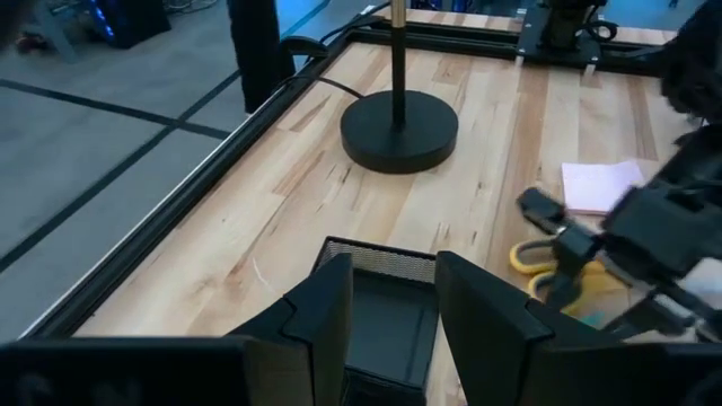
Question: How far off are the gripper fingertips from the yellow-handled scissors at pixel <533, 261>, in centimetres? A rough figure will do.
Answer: About 28 cm.

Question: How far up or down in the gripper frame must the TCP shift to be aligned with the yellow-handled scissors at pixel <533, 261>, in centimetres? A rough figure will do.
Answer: Down 11 cm.

